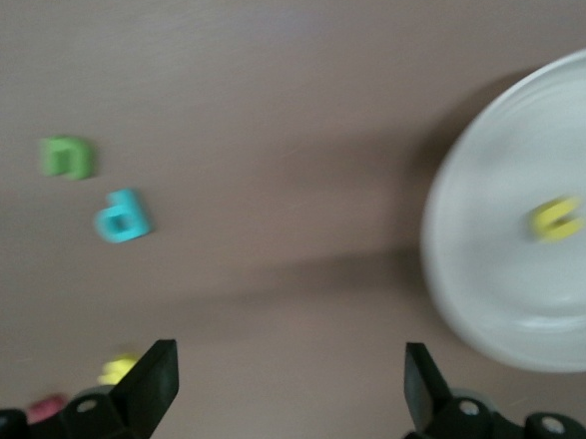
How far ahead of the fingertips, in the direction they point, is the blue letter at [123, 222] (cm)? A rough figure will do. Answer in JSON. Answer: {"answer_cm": 9}
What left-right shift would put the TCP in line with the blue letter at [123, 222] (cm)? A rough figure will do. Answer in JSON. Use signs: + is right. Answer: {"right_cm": -11}
